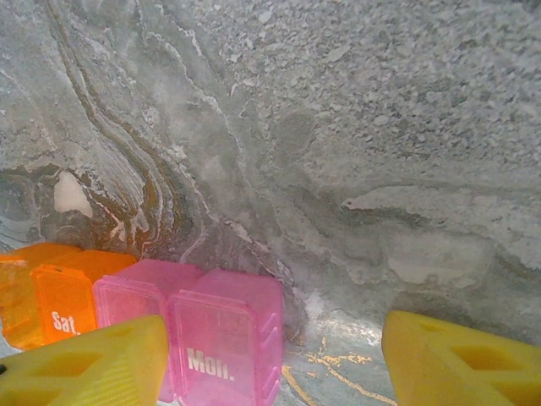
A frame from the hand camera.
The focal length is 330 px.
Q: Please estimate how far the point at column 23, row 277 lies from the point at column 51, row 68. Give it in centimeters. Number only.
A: 7.8
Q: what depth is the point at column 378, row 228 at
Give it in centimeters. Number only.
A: 9.0
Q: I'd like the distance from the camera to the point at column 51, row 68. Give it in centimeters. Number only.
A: 12.3
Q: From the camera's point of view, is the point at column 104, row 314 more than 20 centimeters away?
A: No.
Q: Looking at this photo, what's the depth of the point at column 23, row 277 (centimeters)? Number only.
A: 12.0
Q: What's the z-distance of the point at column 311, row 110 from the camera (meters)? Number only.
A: 0.090
